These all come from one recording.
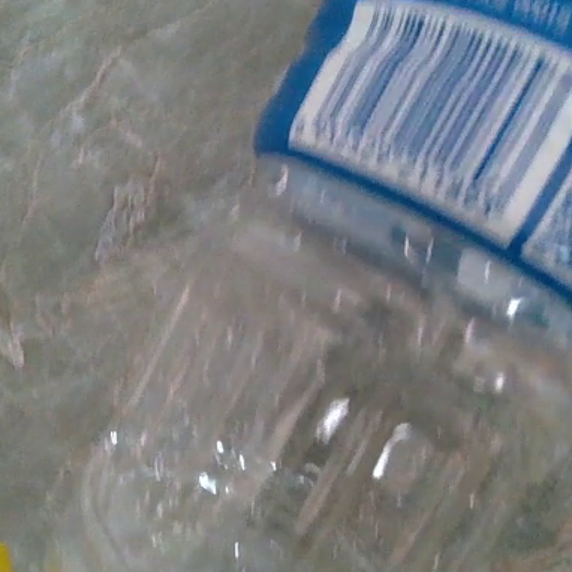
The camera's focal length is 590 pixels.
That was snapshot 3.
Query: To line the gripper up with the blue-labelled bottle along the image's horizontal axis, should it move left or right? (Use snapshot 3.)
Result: right
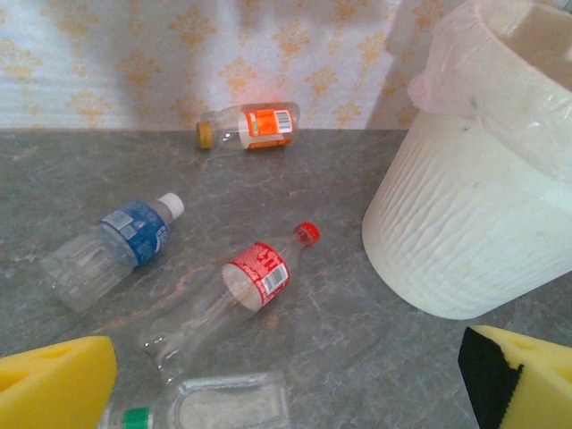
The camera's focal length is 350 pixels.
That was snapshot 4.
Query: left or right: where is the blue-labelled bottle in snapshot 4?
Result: left
